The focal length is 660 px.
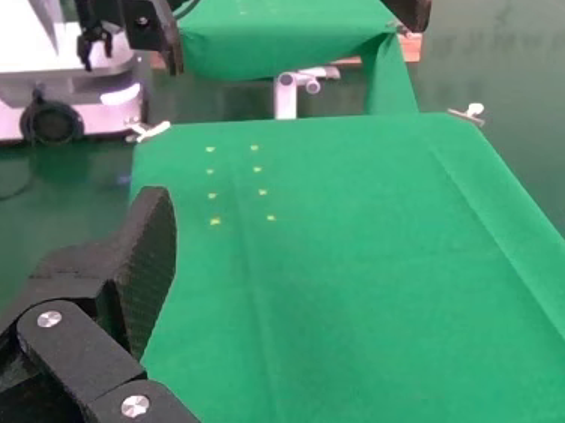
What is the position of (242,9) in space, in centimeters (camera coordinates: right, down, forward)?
(-8.4, -43.6, 139.8)

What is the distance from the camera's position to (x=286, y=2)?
143.7cm

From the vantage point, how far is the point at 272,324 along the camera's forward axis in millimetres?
716

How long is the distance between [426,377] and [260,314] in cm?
18.9

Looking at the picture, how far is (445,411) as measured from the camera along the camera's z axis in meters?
0.622

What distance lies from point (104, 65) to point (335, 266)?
1246 mm

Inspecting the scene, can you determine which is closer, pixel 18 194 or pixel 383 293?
pixel 383 293

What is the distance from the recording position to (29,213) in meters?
1.747

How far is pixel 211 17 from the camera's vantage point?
1.374m

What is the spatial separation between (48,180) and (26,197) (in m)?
0.080

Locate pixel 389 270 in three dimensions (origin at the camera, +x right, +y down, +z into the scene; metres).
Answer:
(0.128, 0.069, 0.773)

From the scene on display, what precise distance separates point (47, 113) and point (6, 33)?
0.232 metres

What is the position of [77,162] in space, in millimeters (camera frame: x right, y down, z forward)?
(-579, -143, 1920)

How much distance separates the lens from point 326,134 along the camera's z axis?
102.6cm

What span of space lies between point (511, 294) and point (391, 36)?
0.791 m

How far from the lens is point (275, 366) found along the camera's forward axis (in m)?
0.671

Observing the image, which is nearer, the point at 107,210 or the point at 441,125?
the point at 441,125

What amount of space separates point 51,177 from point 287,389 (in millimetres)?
1395

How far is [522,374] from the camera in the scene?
2.122 feet

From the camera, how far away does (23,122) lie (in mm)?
1857

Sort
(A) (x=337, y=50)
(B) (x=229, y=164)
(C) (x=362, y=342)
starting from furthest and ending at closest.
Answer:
(A) (x=337, y=50), (B) (x=229, y=164), (C) (x=362, y=342)

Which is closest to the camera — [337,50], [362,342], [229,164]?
[362,342]

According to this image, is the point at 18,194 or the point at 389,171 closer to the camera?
the point at 389,171
